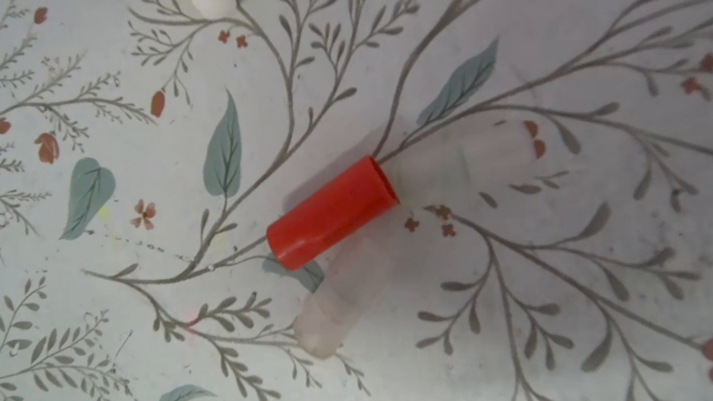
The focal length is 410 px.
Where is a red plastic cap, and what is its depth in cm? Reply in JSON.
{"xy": [358, 197], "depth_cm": 11.5}
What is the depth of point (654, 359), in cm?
11.0
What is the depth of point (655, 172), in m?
0.107
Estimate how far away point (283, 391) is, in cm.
14.0
